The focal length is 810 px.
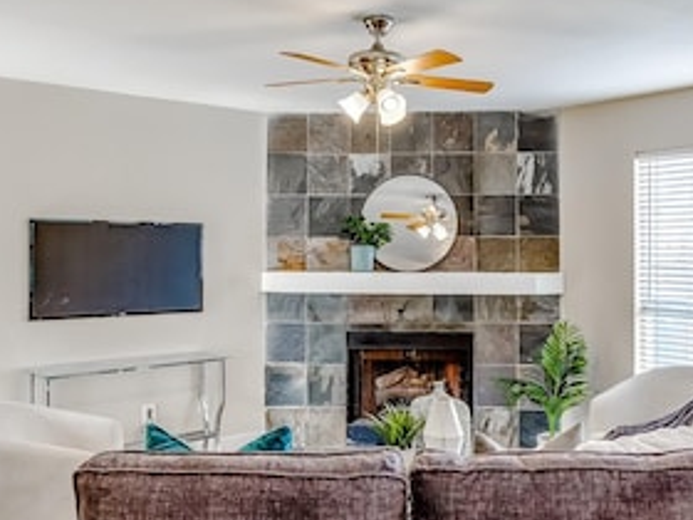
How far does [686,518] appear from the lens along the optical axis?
1849 millimetres

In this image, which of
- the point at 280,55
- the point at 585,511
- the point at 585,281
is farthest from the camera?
the point at 585,281

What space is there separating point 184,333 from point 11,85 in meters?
1.77

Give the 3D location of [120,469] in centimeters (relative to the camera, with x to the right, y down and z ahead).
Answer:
(-54, 51, 202)

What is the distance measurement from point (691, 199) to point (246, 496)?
3579 mm

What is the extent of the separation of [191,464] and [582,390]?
11.7 feet

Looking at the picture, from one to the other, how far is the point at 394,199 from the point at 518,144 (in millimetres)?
901

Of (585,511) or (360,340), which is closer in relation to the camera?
(585,511)

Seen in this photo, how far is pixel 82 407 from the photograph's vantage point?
16.3 ft

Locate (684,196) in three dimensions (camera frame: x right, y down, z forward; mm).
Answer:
(2010, -375, 4612)

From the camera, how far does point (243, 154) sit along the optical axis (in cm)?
553

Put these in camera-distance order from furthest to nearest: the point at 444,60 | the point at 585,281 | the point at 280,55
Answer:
the point at 585,281 > the point at 280,55 > the point at 444,60

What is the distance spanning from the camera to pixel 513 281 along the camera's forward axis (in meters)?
5.13

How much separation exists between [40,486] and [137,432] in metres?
2.19

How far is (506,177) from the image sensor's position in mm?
5295

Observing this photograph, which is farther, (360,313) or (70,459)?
(360,313)

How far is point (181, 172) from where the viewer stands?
5292mm

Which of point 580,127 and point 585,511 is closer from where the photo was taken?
point 585,511

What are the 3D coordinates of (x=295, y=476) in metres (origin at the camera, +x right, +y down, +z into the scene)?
(-0.11, 0.52, 1.96)

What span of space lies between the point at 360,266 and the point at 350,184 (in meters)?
0.58

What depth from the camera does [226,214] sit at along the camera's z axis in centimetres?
548

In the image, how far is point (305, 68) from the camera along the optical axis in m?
4.30

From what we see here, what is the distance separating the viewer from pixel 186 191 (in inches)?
209
